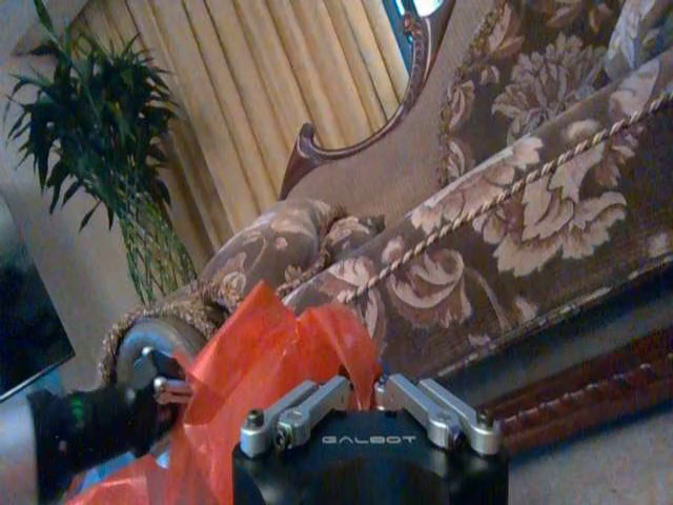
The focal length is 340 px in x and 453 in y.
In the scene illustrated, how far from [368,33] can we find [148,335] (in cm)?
169.2

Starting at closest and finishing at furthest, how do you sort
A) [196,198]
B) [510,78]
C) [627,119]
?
[627,119] → [510,78] → [196,198]

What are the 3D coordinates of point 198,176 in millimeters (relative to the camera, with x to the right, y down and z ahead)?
(-1020, -443, 2433)

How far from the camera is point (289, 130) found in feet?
7.238

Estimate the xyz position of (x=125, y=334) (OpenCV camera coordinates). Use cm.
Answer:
(-56.1, 14.7, 88.2)

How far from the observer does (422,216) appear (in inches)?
24.92

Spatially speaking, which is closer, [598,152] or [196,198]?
[598,152]

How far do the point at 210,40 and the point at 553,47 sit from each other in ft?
6.590

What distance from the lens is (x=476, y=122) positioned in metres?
1.091

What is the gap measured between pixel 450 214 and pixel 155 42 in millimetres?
2498

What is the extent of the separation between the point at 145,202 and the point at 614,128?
203.1 cm

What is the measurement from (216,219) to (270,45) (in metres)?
0.978

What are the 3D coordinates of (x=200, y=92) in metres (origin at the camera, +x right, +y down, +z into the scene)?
(-0.955, -0.849, 2.306)

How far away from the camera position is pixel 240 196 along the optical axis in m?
2.396

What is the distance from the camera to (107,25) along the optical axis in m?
2.343

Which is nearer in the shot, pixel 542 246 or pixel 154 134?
pixel 542 246

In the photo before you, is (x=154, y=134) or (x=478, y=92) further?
(x=154, y=134)

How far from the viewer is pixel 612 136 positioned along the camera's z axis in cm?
49.8

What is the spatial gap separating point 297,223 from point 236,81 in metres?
1.538

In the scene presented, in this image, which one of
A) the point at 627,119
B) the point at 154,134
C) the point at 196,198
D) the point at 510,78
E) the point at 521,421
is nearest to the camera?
the point at 627,119

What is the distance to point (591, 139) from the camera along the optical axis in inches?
20.00

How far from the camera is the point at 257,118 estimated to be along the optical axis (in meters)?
2.245

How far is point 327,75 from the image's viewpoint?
207.2cm
